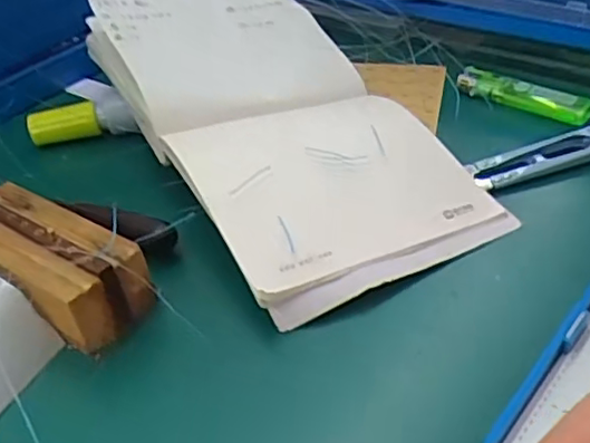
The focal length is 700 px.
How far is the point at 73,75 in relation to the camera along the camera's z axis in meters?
0.479

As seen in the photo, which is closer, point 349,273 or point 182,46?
point 349,273

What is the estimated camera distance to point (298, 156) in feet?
1.085

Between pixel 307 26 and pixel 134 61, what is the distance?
0.384 feet

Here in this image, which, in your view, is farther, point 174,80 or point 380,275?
point 174,80

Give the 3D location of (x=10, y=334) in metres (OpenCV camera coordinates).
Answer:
(-0.108, 0.043, 0.268)

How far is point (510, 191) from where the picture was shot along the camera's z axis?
33.6cm

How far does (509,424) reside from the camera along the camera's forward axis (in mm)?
229

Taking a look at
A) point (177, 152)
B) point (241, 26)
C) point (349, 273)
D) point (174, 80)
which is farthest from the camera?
point (241, 26)

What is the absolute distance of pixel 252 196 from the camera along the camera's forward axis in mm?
304

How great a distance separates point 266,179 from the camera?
0.304 meters

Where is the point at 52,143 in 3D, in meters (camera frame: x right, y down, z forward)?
(-0.139, -0.045, 0.408)

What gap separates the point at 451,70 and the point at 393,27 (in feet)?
0.227

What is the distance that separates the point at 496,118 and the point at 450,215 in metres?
0.111

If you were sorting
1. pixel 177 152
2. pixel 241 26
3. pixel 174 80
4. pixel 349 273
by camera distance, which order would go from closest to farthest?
1. pixel 349 273
2. pixel 177 152
3. pixel 174 80
4. pixel 241 26

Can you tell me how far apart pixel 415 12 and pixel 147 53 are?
17.8 centimetres

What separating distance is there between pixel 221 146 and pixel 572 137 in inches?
7.13

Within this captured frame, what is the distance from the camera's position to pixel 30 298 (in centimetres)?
27.5

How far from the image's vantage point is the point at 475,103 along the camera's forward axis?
0.406 meters

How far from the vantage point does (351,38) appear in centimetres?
48.1

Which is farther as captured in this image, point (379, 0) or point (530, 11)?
point (379, 0)

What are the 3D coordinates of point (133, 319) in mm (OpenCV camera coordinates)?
(-66, 40, 288)

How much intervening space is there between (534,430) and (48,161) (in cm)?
30.1
